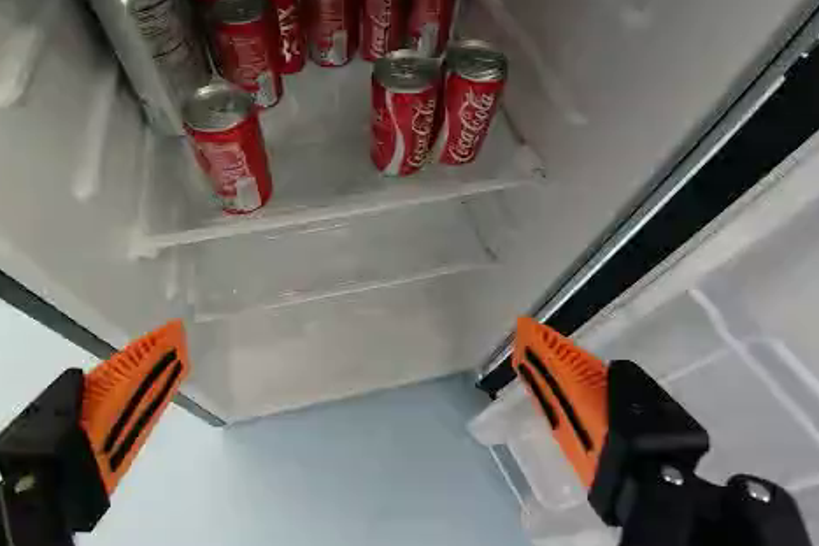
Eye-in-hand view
Find the true width of the red soda can at x=220, y=113.
A. 110 mm B. 55 mm
B
Work out how far the fridge at x=676, y=193 is from the red soda can at x=220, y=113.
A. 332 mm B. 156 mm C. 708 mm
A
How long would the red soda can at x=220, y=113 be if I held it up to a ruler?
A. 78 mm B. 110 mm C. 55 mm D. 39 mm
B
